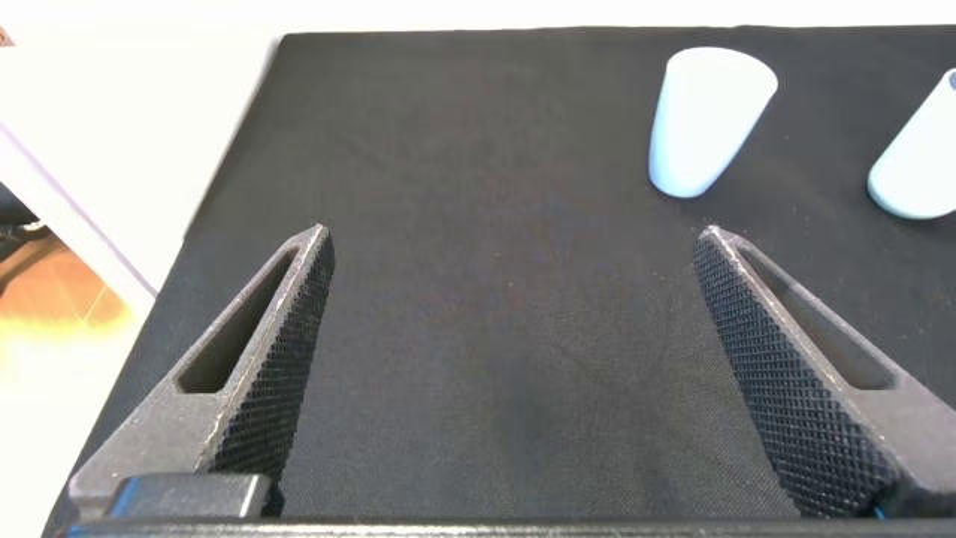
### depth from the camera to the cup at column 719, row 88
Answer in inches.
14.8 inches

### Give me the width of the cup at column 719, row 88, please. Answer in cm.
7.2 centimetres

